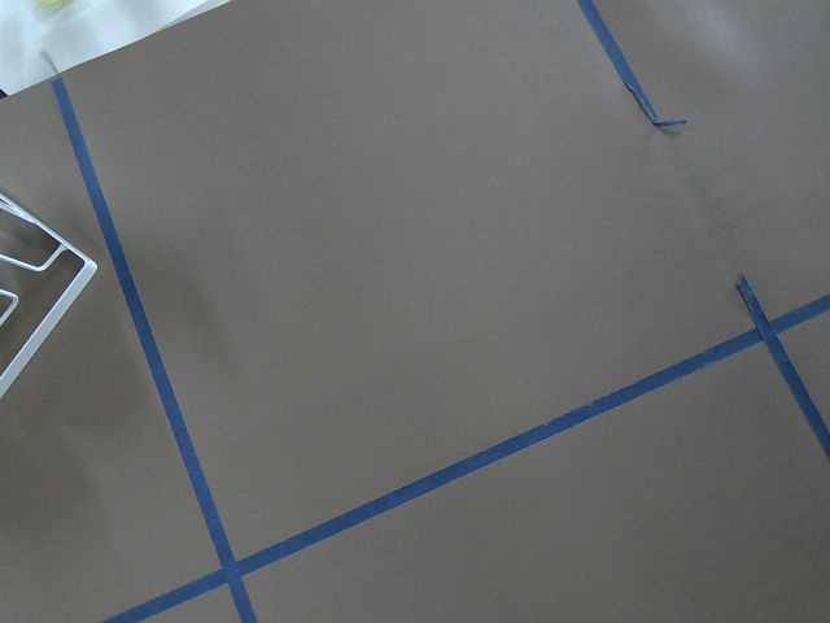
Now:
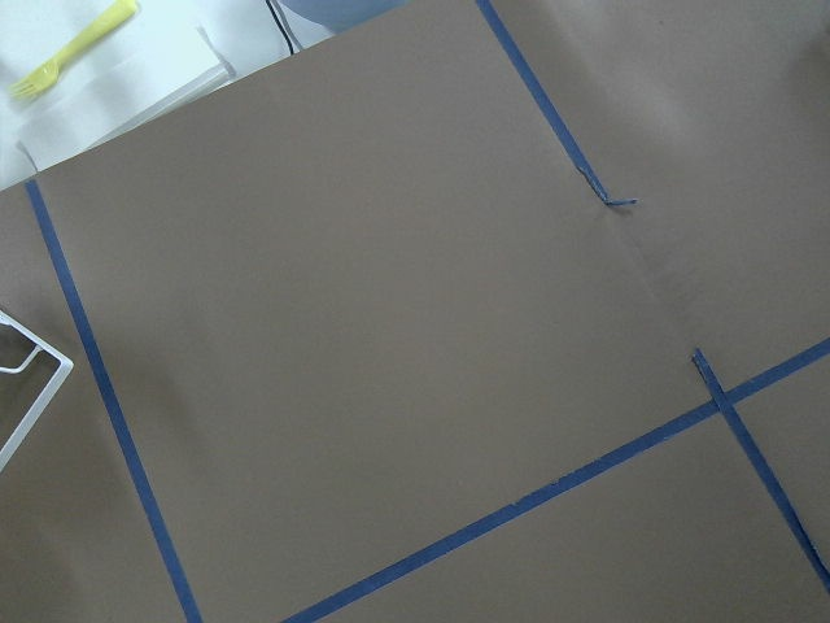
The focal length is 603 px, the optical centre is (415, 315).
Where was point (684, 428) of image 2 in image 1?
[724, 356]
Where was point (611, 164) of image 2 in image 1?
[661, 83]
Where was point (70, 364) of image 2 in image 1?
[94, 265]
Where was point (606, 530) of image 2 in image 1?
[639, 454]
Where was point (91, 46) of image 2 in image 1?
out of view
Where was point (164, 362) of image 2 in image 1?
[190, 268]
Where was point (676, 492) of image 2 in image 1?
[713, 419]
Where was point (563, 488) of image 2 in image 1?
[597, 411]
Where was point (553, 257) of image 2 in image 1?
[596, 176]
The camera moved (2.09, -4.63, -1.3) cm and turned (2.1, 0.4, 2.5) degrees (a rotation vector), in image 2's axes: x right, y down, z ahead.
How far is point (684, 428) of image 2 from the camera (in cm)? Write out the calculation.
Same point in image 1: (724, 356)
Lens distortion: small
With the camera's turn undone = (724, 356) rotated by (-2.1, -0.4, -2.5) degrees = (722, 365)
Parallax in y = 365 − 428 = -63 px
Pixels from centre = 365 − 315 = 50 px
Depth = (focal length × move down − pixels from centre × move ahead) / parallax = (603 × (-4.63) − 50 × (-1.3)) / (-63) = (-2791.89 − (-65)) / (-63) = -2726.89 / (-63) = 43.3 cm
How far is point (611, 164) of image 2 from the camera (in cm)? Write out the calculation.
Same point in image 1: (661, 83)
Lens distortion: small
With the camera's turn undone = (661, 83) rotated by (-2.1, -0.4, -2.5) degrees = (643, 98)
Parallax in y = 98 − 164 = -66 px
Pixels from centre = 98 − 315 = -217 px
Depth = (focal length × move down − pixels from centre × move ahead) / parallax = (603 × (-4.63) − (-217) × (-1.3)) / (-66) = (-2791.89 − 282.1) / (-66) = -3073.99 / (-66) = 46.6 cm
